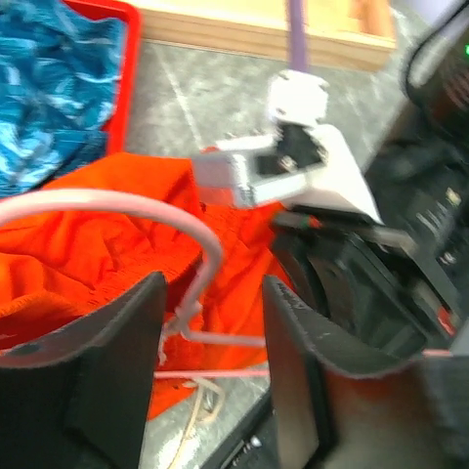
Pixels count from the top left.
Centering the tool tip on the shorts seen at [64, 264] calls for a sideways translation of 12.6 cm left.
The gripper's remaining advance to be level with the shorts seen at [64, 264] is 9.3 cm.
